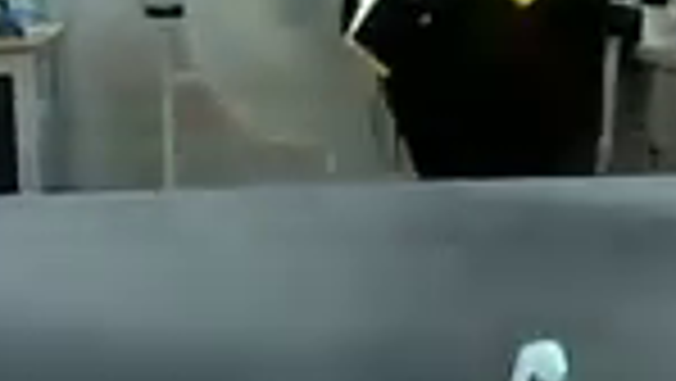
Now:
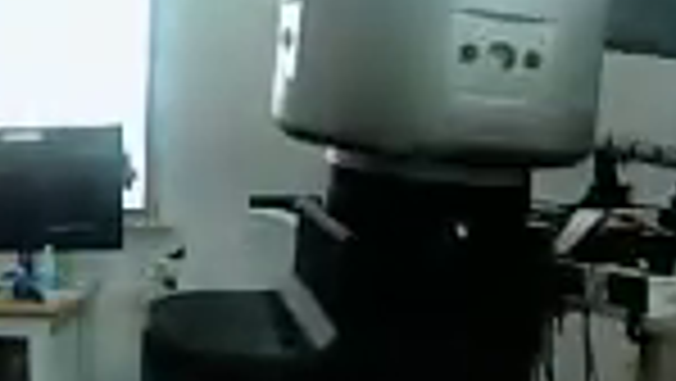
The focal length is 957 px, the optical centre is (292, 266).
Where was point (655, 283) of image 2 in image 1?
[649, 13]
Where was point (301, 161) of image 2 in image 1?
out of view
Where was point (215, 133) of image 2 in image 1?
out of view
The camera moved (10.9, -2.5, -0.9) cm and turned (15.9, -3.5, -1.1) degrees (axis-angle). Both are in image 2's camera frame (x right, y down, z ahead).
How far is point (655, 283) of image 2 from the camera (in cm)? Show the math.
In image 1: (649, 13)
Lens distortion: too large to triangulate
Depth by eye: about 181.9 cm
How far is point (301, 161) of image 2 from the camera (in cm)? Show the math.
In image 1: out of view, so can't triangulate
Depth by eye: about 283.1 cm
